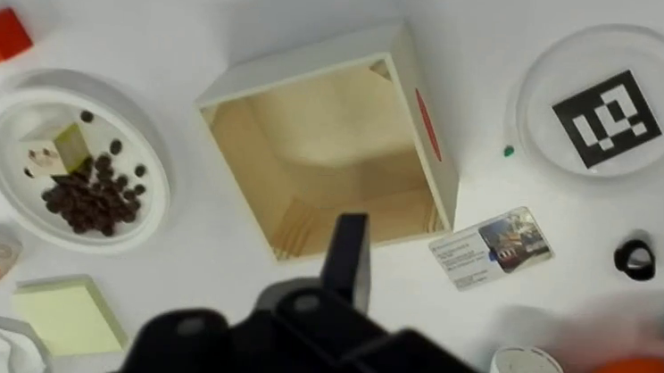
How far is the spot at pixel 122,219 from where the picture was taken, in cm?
About 56.0 cm
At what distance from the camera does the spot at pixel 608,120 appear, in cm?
About 41.9 cm
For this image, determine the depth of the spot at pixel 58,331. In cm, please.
About 64.4 cm
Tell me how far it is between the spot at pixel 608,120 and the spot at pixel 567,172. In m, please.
About 0.049 m
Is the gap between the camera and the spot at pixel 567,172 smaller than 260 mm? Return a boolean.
False
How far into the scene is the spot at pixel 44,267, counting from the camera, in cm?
About 62.0 cm
